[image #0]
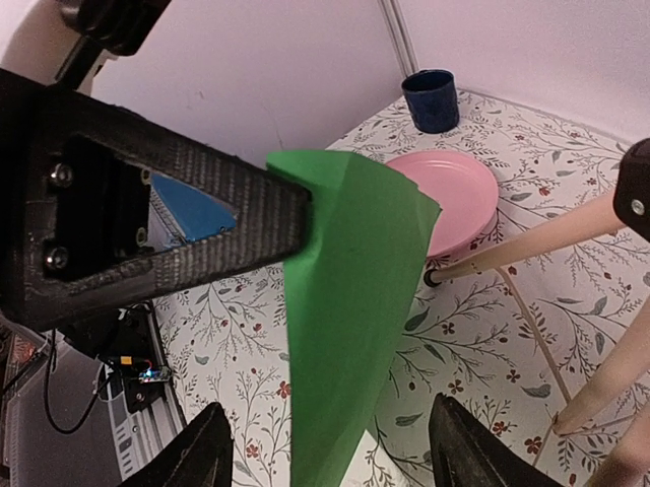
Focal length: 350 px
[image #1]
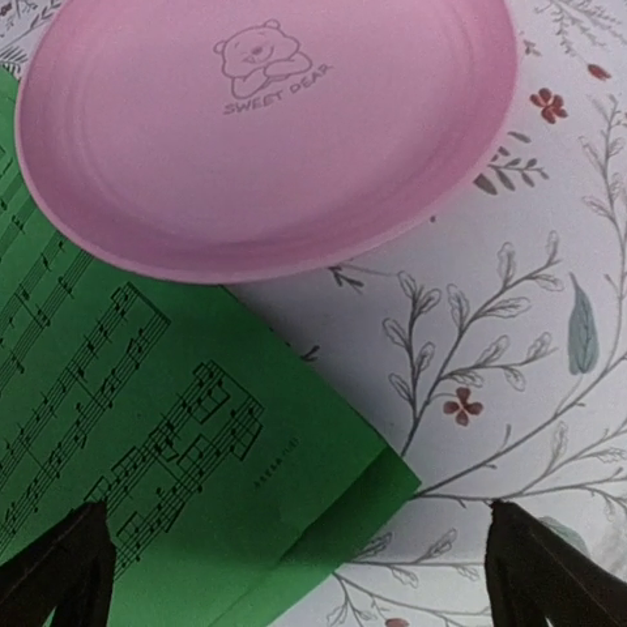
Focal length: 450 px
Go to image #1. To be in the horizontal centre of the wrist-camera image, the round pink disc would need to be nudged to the right.
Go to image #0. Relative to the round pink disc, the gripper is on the left.
